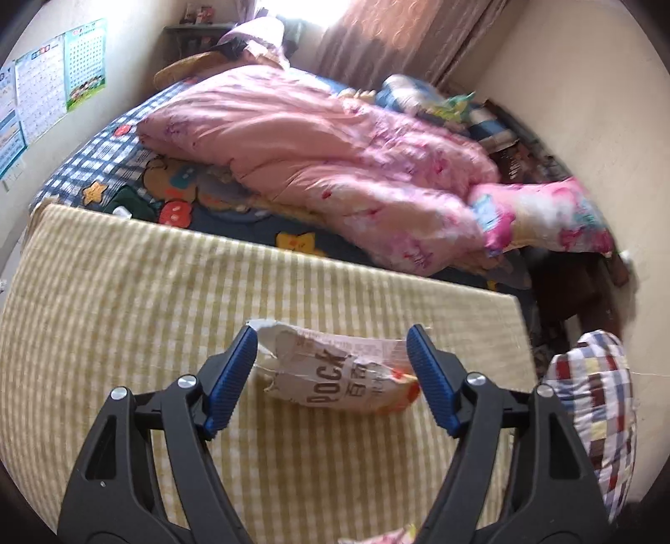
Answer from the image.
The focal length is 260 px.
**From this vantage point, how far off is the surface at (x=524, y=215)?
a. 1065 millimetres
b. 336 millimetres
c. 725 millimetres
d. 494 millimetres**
c

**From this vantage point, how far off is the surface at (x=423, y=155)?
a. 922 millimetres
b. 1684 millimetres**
a

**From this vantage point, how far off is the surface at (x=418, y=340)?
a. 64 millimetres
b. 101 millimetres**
b

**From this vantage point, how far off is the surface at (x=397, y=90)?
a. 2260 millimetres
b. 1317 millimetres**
b

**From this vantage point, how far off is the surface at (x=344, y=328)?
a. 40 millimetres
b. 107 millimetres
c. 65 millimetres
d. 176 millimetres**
d

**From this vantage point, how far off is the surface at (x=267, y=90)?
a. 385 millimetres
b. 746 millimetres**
b

